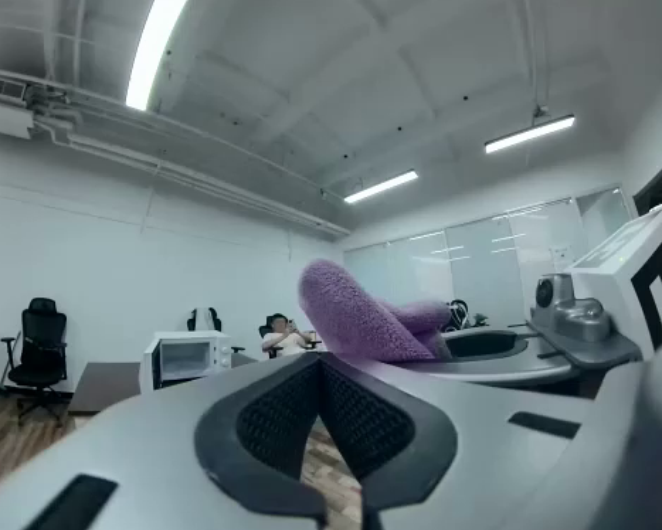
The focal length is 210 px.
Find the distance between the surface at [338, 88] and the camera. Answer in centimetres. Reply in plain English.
Along the camera's viewing axis, the surface at [338, 88] is 215.5 cm out.
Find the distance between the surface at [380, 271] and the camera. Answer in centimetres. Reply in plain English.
Along the camera's viewing axis, the surface at [380, 271] is 422.4 cm out.
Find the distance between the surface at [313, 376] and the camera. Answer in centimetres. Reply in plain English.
Along the camera's viewing axis, the surface at [313, 376] is 10.2 cm out.
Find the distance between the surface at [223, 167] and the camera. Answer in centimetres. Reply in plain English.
Along the camera's viewing axis, the surface at [223, 167] is 282.3 cm out.
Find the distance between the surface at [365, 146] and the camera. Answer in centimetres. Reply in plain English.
Along the camera's viewing axis, the surface at [365, 146] is 339.8 cm out.
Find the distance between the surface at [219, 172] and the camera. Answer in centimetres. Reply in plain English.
Along the camera's viewing axis, the surface at [219, 172] is 276.7 cm out.
